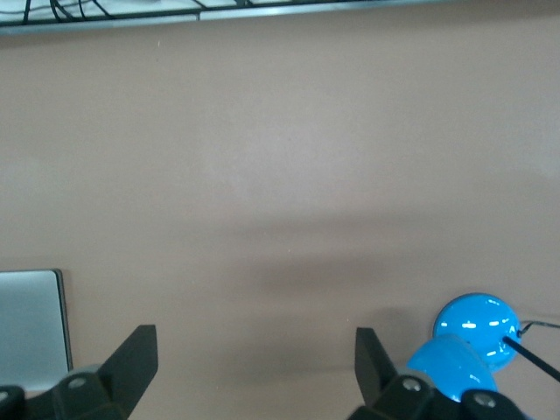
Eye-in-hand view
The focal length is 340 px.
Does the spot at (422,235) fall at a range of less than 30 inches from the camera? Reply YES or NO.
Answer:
YES
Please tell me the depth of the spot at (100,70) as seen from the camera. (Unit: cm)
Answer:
54.8
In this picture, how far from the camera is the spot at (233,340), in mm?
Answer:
581
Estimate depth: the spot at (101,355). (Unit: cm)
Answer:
58.9
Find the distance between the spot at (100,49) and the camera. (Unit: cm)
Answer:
54.5
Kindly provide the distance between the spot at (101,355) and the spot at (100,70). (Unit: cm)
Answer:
48.6
